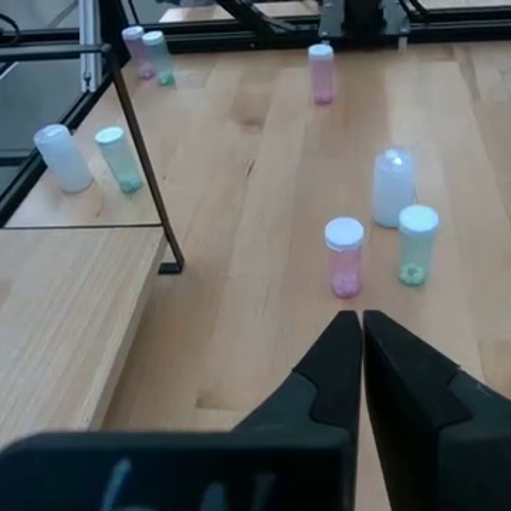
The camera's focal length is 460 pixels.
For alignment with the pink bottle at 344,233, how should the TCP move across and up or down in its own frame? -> 0.7 centimeters right / 4.0 centimeters down.
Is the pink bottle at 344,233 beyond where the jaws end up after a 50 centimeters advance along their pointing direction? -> No.
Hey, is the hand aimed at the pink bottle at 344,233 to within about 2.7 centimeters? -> No.
